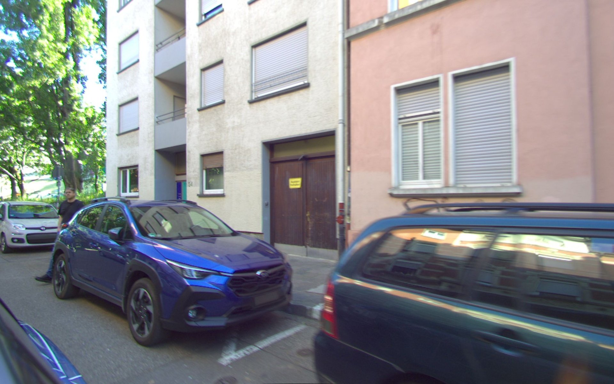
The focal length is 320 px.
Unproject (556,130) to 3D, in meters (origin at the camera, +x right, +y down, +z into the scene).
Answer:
(3.63, -0.84, 4.56)

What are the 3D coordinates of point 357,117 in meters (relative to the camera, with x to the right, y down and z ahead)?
(1.14, -1.48, 6.62)

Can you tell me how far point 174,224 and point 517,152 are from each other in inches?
225

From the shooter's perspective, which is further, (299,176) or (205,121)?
(205,121)

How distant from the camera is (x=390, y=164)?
6111 mm

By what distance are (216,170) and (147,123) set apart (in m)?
4.39

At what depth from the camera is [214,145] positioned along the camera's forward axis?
32.5 ft

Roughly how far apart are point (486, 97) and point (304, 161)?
418 centimetres

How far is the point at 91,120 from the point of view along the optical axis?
79.0 ft

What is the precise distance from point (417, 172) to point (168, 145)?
30.1 ft

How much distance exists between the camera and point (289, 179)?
8411 millimetres

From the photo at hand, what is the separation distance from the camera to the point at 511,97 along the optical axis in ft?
16.5

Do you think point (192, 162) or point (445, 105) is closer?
point (445, 105)

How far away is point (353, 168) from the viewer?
663cm

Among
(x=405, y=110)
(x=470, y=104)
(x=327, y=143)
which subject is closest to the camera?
(x=470, y=104)

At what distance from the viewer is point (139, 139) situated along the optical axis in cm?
1309

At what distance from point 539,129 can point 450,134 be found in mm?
1233

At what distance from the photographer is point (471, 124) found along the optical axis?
5.39 metres

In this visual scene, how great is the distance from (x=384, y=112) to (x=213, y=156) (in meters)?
5.92

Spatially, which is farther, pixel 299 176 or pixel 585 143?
pixel 299 176

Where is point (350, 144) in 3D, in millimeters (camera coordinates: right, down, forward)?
(1026, -949, 6753)

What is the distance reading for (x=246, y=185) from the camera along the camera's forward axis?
9003 millimetres

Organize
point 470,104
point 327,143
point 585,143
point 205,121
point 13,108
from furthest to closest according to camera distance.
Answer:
1. point 13,108
2. point 205,121
3. point 327,143
4. point 470,104
5. point 585,143
